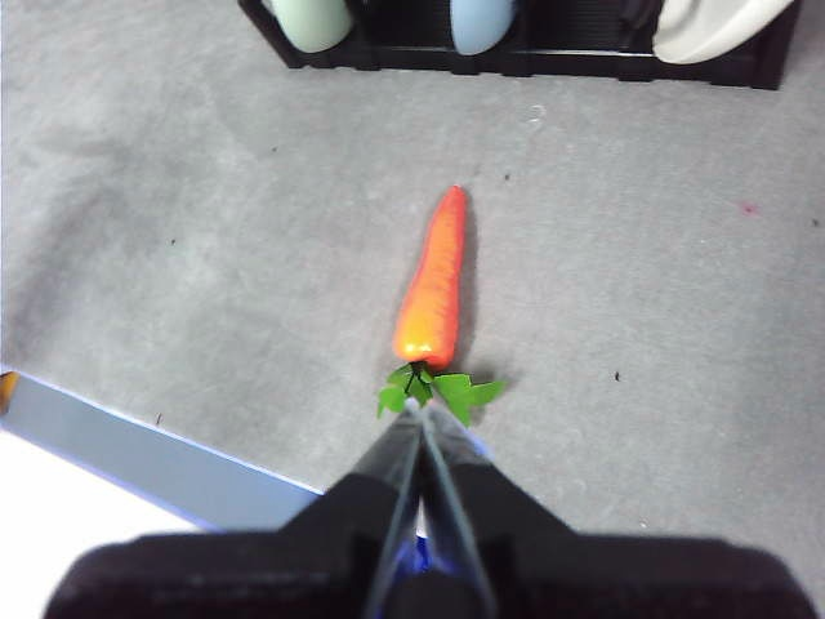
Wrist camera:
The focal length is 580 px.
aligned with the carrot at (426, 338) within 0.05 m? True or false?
false
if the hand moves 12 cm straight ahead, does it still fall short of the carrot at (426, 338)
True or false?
true
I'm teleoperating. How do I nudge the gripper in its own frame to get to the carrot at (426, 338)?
right: 0.003 m, down: 0.081 m, forward: 0.225 m
